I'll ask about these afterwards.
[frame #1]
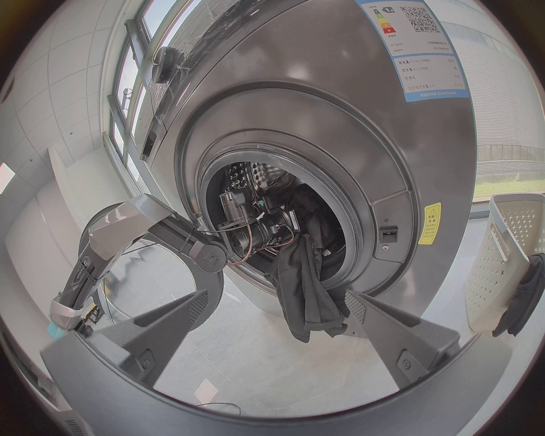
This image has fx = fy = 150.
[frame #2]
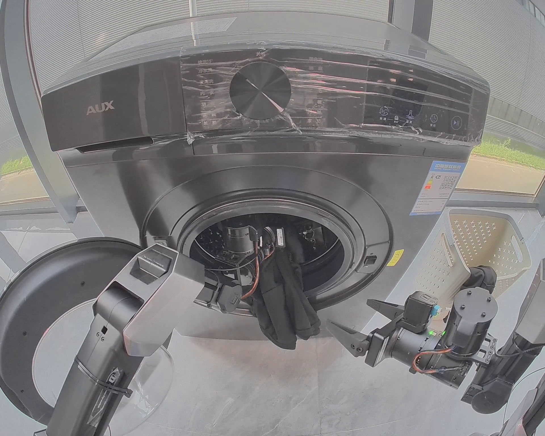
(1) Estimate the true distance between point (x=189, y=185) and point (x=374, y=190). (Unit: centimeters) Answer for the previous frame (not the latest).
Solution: 31.9 cm
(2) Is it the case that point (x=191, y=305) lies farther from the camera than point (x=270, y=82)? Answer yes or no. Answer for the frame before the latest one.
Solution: No
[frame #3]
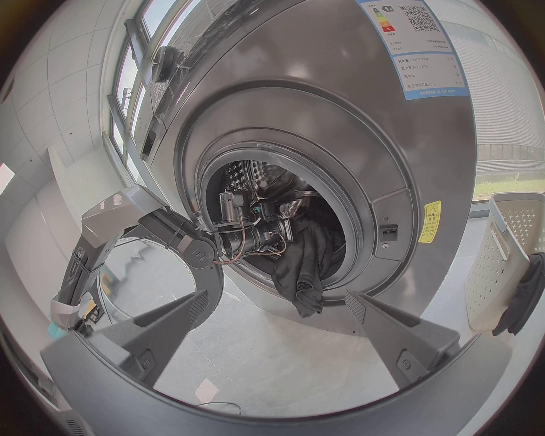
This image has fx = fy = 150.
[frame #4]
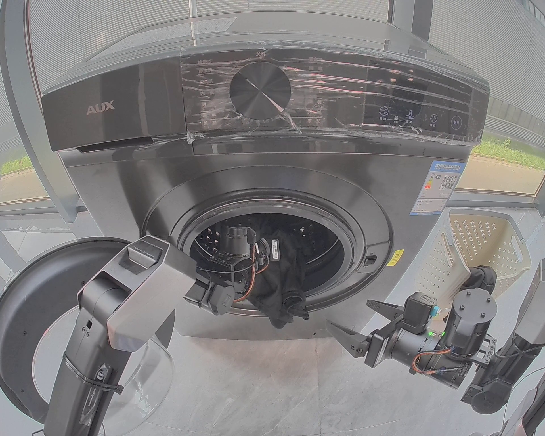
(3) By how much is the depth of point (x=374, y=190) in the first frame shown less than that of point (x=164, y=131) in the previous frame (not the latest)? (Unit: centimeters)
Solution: 7.5 cm
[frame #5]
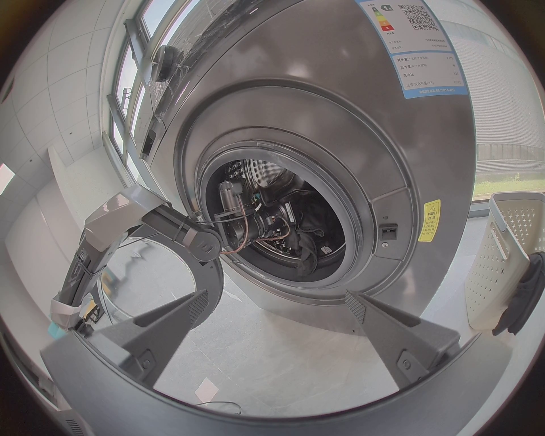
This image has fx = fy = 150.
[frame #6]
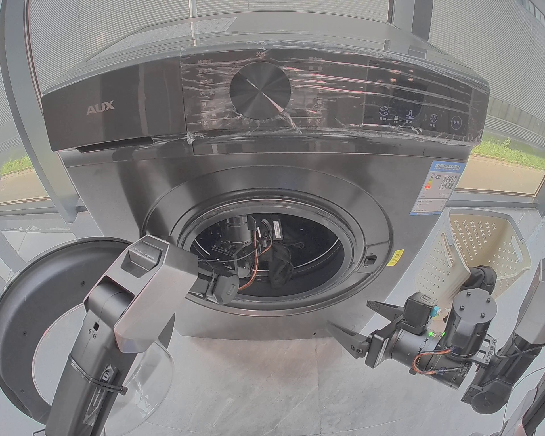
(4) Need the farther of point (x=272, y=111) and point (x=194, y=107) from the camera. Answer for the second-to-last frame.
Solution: Point (x=194, y=107)
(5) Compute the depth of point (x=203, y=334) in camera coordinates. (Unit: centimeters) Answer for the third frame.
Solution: 60.2 cm
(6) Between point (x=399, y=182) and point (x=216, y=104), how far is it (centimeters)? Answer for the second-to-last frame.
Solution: 22.1 cm
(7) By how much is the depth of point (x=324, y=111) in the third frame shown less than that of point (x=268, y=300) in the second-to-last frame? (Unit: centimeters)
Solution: 38.8 cm
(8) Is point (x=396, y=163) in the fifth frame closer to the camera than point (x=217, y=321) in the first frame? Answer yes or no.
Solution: Yes
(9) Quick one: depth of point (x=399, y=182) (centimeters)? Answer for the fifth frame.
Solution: 11.1 cm
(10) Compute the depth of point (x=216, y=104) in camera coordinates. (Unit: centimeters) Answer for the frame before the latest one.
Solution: 14.9 cm
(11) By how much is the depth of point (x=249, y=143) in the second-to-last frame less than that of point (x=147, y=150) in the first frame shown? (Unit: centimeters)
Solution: 10.7 cm
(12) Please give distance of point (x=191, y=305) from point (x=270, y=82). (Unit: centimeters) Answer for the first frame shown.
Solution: 18.8 cm
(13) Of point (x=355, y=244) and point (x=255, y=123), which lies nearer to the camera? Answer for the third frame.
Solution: Point (x=255, y=123)
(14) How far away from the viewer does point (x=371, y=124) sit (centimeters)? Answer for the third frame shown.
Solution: 9.5 cm
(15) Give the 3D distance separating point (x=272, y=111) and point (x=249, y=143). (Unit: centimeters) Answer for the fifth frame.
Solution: 4.8 cm
